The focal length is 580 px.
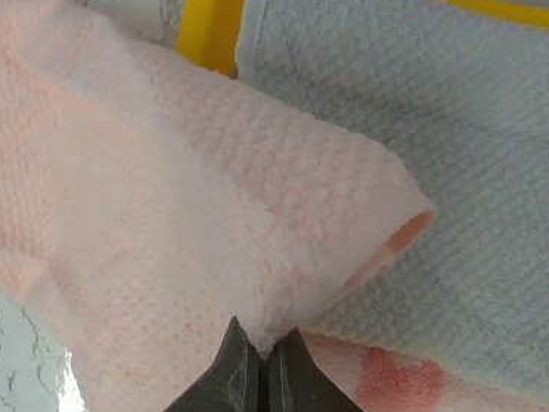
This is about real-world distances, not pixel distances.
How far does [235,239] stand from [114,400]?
94 millimetres

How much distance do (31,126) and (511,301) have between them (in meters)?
0.194

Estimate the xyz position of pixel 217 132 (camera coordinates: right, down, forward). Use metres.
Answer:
(-0.016, -0.020, 0.164)

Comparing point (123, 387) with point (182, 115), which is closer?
point (182, 115)

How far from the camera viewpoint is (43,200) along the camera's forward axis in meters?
0.229

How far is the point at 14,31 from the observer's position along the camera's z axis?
0.245 metres

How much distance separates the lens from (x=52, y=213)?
0.741ft

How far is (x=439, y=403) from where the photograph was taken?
214 millimetres

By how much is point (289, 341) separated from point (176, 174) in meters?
0.068

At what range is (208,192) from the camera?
156mm

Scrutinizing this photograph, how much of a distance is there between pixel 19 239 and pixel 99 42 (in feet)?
0.289

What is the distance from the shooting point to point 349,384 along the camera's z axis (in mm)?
212

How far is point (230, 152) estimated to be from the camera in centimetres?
15.8

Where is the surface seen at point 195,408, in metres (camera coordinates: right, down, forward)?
(-0.012, 0.031, 0.087)

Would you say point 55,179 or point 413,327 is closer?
point 413,327

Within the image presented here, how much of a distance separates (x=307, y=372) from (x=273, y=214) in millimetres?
48

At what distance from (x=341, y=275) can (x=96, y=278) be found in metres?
0.107

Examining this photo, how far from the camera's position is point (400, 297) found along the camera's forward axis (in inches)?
7.79

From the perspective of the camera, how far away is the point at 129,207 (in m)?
0.195

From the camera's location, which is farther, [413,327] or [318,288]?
[413,327]

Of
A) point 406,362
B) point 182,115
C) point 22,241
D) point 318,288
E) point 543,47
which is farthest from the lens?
point 22,241

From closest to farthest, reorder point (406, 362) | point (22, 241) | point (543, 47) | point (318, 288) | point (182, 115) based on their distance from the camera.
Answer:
1. point (318, 288)
2. point (182, 115)
3. point (543, 47)
4. point (406, 362)
5. point (22, 241)

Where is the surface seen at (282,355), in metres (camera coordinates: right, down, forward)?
(0.002, 0.030, 0.114)
